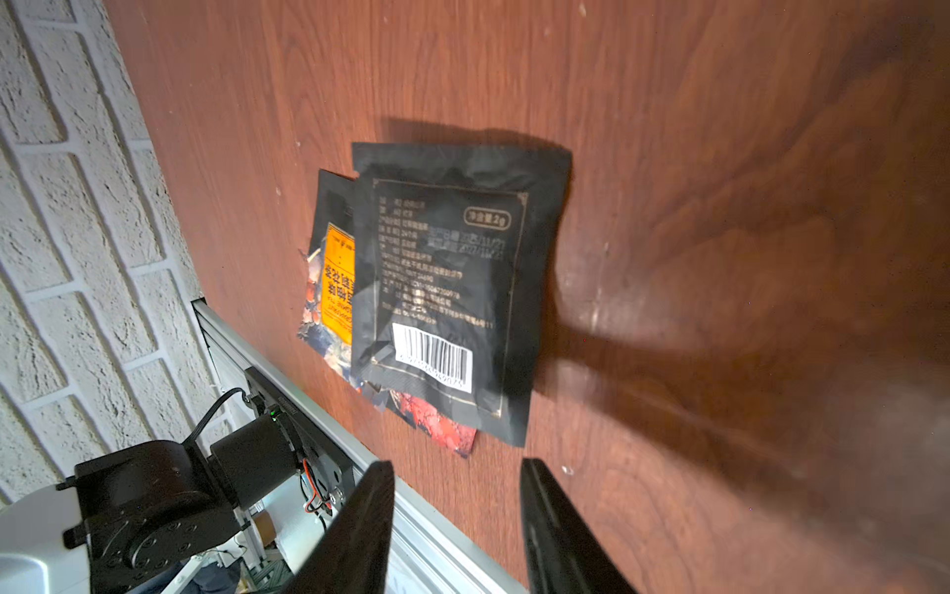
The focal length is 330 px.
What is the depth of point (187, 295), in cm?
51.5
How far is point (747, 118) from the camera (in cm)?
6.4
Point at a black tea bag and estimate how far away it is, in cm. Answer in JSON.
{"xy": [451, 287], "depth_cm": 11.0}
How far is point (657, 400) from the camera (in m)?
0.092
